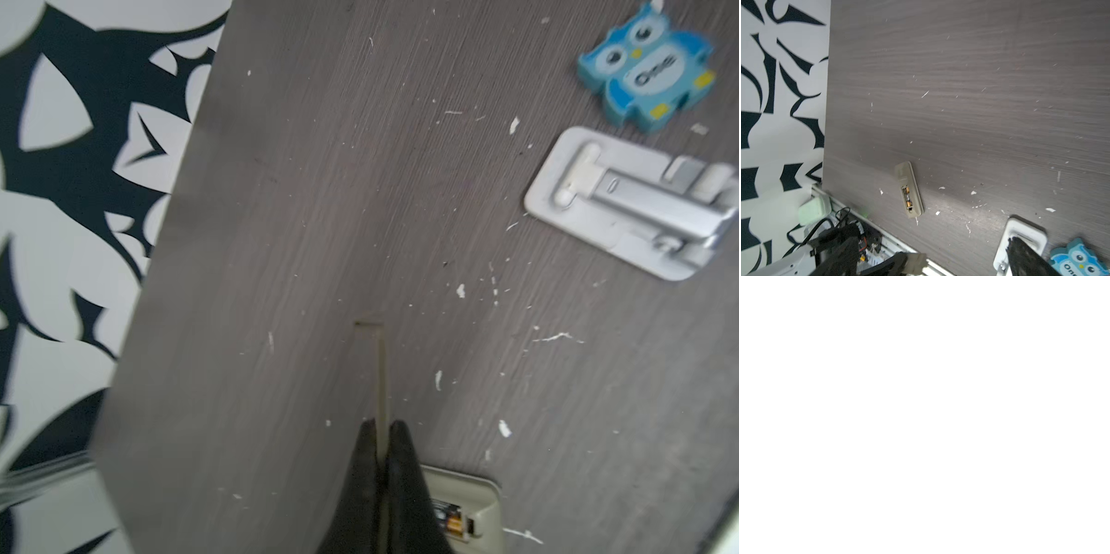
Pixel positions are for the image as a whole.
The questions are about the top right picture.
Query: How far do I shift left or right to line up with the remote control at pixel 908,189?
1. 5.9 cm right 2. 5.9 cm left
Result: 2
